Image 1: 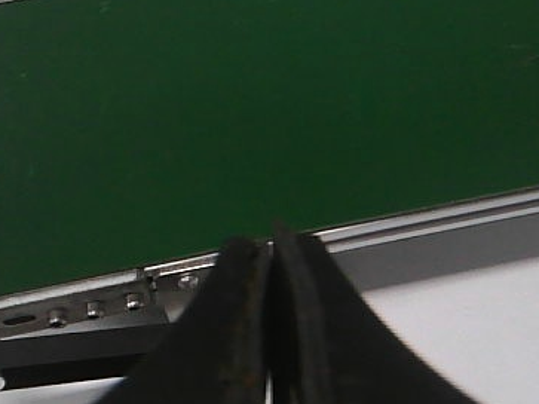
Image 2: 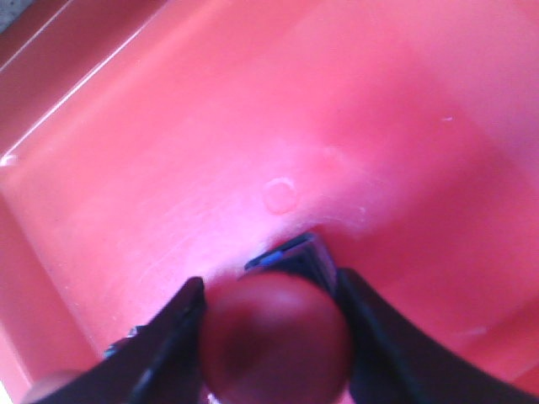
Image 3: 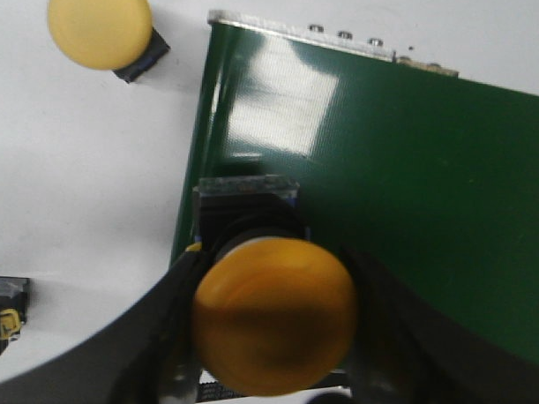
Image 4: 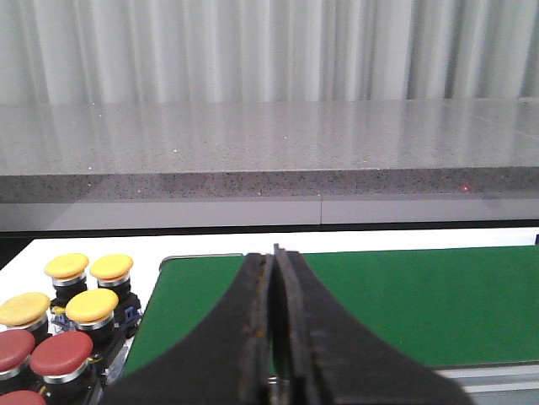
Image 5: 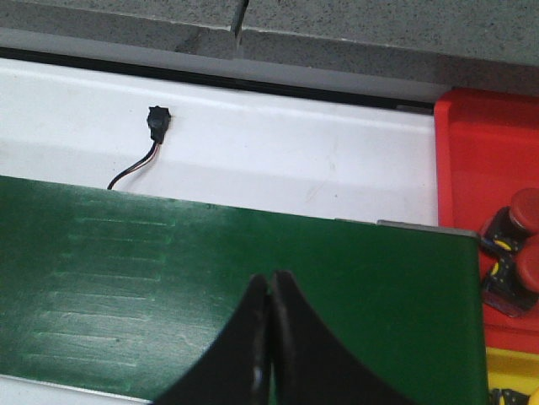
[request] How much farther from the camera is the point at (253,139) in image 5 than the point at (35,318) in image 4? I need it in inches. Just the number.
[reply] 4.7
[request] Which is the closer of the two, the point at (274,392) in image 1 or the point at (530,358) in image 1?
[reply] point at (274,392) in image 1
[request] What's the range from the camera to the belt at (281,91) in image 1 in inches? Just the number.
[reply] 12.3
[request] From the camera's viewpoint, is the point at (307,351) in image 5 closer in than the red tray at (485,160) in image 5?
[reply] Yep
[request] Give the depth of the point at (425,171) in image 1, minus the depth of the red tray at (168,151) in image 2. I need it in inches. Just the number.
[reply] 3.7
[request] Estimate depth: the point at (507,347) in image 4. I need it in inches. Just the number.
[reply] 11.1
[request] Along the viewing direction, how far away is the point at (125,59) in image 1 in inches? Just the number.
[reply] 12.8
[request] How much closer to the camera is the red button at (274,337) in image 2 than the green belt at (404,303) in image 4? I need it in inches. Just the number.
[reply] 9.5
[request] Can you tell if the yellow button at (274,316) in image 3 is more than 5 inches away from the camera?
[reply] Nope
